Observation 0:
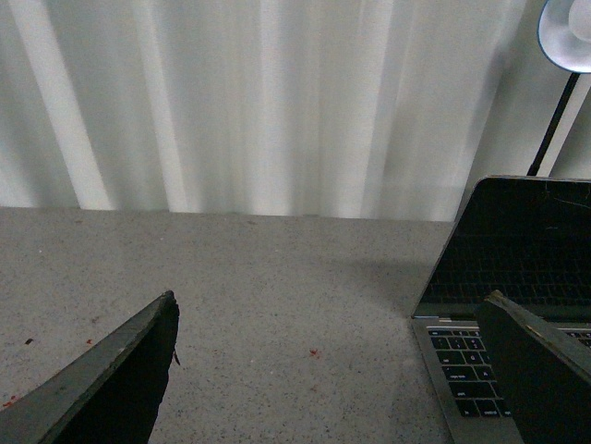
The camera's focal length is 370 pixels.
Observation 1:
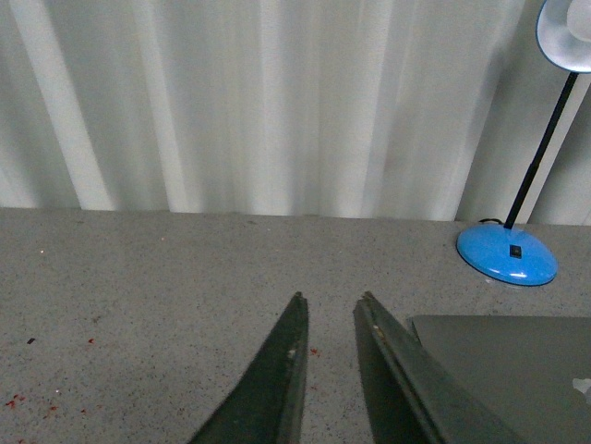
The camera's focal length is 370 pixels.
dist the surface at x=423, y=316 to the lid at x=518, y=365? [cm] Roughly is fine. 11 cm
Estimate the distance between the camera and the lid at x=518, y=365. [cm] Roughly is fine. 39 cm
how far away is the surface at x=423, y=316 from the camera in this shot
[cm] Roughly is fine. 44 cm
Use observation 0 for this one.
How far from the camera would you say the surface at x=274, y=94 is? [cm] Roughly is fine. 52 cm
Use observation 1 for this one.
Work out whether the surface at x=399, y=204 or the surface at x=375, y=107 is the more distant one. the surface at x=399, y=204
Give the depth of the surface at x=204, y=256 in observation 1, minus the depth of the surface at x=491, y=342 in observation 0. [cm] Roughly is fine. 43 cm
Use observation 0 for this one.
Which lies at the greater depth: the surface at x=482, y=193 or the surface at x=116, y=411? the surface at x=482, y=193
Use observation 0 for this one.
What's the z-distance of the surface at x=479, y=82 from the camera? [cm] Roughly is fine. 52 cm
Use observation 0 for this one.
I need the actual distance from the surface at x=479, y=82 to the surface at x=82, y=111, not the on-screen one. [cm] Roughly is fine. 57 cm
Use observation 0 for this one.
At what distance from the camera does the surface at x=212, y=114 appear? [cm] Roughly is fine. 55 cm
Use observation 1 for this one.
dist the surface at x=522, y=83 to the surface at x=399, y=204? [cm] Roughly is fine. 24 cm
